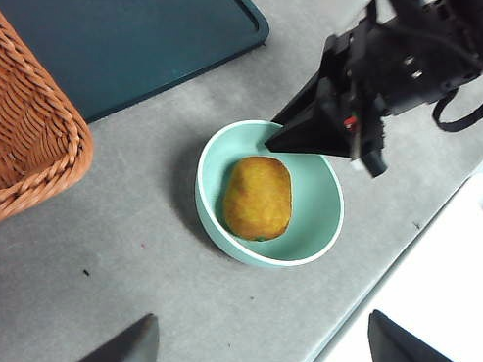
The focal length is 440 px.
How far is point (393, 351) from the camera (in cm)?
10.0
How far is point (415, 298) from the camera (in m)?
0.419
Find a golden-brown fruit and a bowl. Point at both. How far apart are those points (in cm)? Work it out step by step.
Golden-brown fruit: at (259, 197), depth: about 33.6 cm
Bowl: at (313, 231), depth: about 35.9 cm
Gap in the image plane: about 5.1 cm
Depth gap = 35.9 - 33.6 = 2.3 cm
Total distance = sqrt(gap in the image plane^2 + depth gap^2) = sqrt(5.1^2 + 2.3^2) = 5.6 cm
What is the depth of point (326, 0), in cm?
55.1
